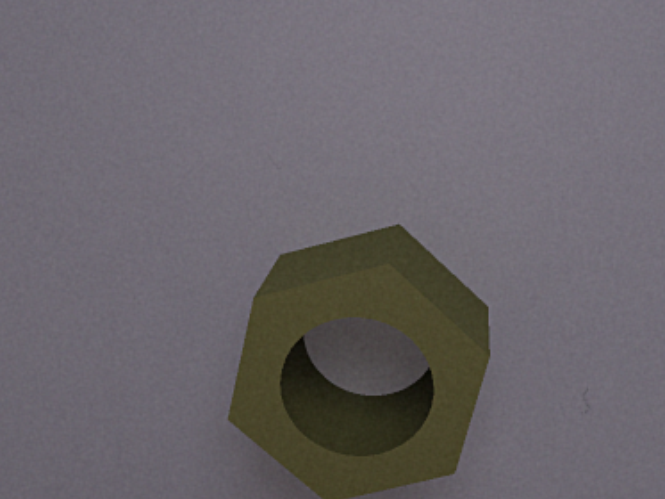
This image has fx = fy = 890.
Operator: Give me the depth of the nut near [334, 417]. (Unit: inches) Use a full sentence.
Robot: From the viewpoint of this photo, the nut near [334, 417] is 6 in away.
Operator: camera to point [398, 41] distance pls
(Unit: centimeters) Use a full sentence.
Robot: From the lens, point [398, 41] is about 15 cm away.
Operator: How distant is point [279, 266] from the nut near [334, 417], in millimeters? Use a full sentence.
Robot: The distance of the nut near [334, 417] from point [279, 266] is about 29 mm.
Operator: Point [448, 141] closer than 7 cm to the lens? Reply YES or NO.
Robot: NO
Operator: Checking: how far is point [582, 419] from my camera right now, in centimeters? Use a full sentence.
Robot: The estimated depth of point [582, 419] from the camera is 16 cm.
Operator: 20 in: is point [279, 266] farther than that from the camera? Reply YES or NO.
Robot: NO
